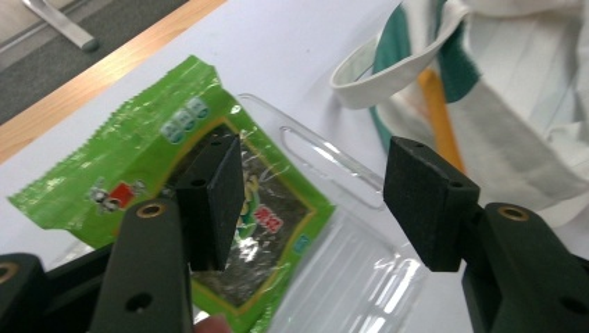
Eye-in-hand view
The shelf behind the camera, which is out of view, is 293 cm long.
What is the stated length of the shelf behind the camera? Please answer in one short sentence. The shelf is 293 cm long.
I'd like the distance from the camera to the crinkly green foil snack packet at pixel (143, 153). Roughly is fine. 15 cm
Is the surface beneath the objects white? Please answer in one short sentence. Yes, the surface is white.
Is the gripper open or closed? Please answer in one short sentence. The gripper is open.
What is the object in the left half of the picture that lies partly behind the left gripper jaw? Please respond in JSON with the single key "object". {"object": "green snack packet"}
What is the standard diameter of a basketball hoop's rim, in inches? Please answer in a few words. 18 inches
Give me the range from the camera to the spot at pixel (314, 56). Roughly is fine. 33 cm
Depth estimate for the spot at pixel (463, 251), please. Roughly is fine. 8 cm
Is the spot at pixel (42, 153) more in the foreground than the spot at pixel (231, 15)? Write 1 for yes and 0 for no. 1
